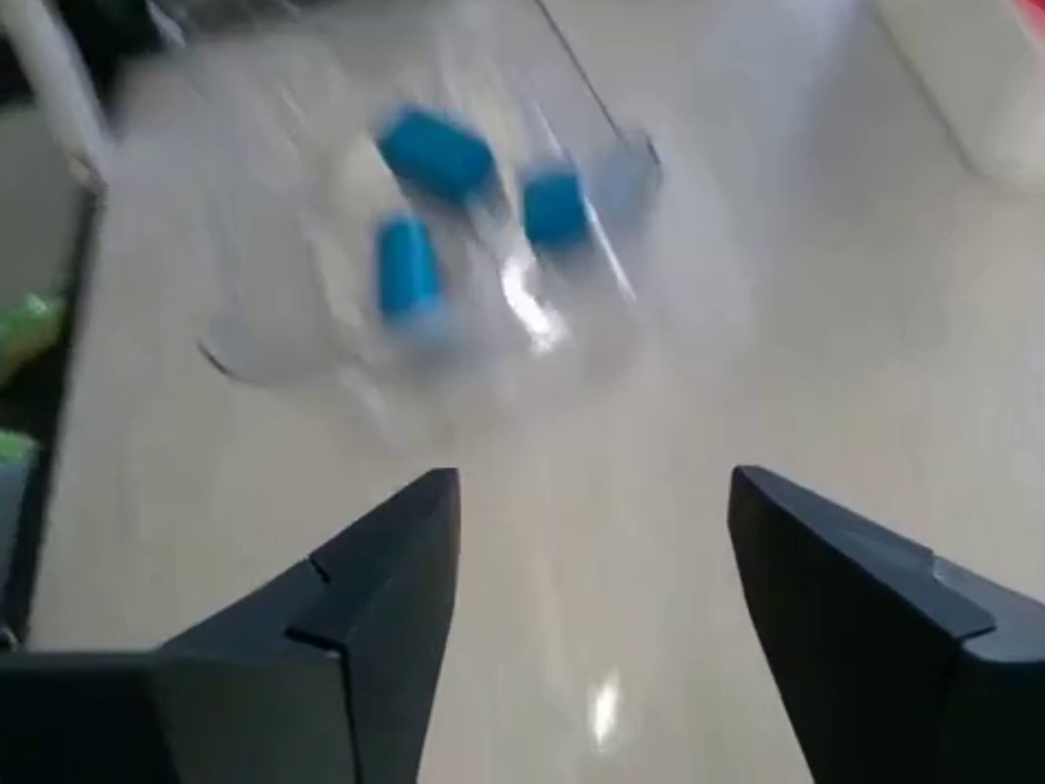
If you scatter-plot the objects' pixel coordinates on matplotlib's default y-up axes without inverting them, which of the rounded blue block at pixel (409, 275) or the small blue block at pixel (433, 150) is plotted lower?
the small blue block
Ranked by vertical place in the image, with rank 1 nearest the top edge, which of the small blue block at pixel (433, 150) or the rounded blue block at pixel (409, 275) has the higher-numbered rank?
the rounded blue block
